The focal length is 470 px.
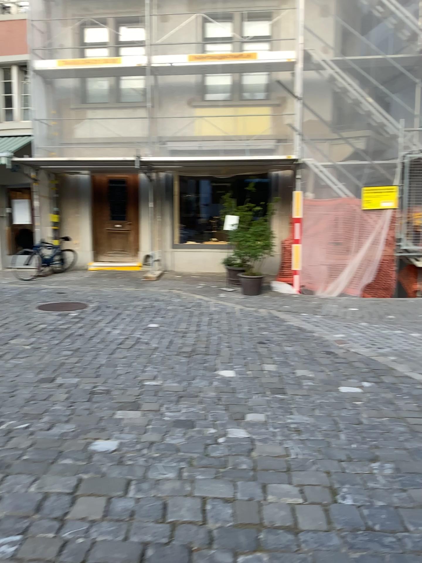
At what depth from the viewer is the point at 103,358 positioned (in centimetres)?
437

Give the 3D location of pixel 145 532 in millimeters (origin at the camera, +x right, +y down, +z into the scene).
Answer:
(-268, 1060, 1923)

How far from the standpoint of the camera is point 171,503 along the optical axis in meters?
2.11

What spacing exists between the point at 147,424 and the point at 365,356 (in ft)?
8.66

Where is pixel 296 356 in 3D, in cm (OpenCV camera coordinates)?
(87, 81, 468)

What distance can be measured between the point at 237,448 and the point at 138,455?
56 cm

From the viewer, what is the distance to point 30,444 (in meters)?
2.68

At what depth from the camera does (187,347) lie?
4.87 meters

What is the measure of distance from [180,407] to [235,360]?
1284 millimetres

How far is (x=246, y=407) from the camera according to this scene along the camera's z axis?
3316 millimetres

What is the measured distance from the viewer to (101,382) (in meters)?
3.72

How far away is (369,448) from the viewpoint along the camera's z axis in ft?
8.84

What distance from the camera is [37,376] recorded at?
12.7ft

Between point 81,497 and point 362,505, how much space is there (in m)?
1.30

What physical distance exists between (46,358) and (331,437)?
273 centimetres

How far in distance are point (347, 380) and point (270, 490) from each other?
1.91 metres

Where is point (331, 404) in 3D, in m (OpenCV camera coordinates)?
(0.88, 0.94, 3.37)

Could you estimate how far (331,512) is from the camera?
6.88 ft
